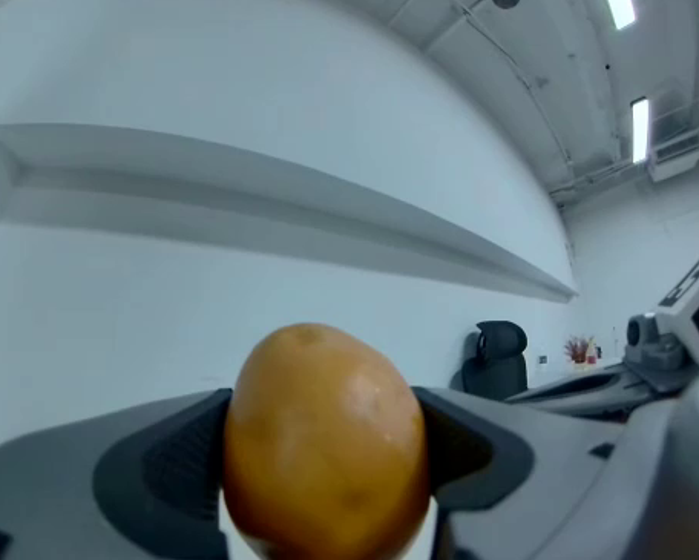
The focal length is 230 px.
<question>Compute the depth of the orange food at [324, 456] in camera coordinates.</question>
<answer>2.5 inches</answer>
<question>I want to know how far the surface at [428, 209] is from the orange food at [324, 456].</question>
<answer>26.6 inches</answer>
<question>Determine whether the surface at [152, 121] is located at a distance greater than 6 inches from the camera. Yes or no?</question>
<answer>yes</answer>
